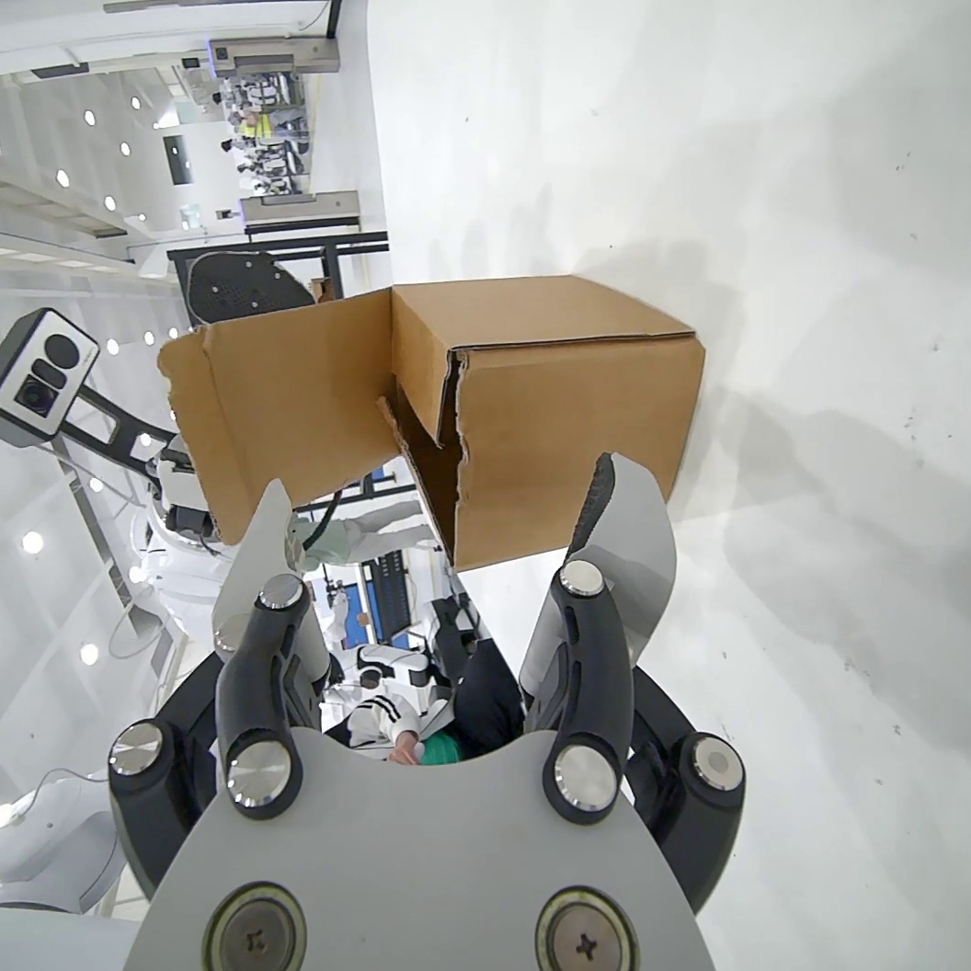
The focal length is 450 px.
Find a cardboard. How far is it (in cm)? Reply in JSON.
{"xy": [499, 385], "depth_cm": 12.1}
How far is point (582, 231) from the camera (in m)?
0.19
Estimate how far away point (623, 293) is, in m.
0.17
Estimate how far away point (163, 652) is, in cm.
457.8
